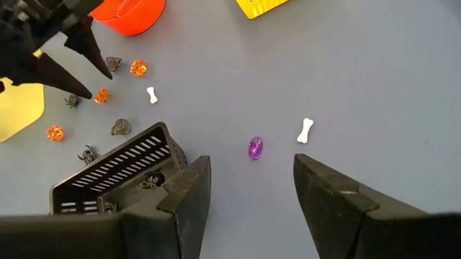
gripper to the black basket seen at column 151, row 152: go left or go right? Left.
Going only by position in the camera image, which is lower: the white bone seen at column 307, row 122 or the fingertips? The fingertips are lower in the camera image.
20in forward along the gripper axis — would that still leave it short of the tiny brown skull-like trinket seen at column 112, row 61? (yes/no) no
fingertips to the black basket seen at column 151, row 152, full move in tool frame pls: Measured from the fingertips in the gripper's frame, the black basket seen at column 151, row 152 lies 3.8in to the left, 2.3in down and 5.4in forward.
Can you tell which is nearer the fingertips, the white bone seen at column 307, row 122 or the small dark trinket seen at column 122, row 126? The white bone is nearest.
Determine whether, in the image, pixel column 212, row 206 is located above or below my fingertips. In the image, pixel column 212, row 206 is below the fingertips.
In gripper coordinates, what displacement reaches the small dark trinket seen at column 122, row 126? You'd move 5.9in to the left, 1.9in down and 7.6in forward.
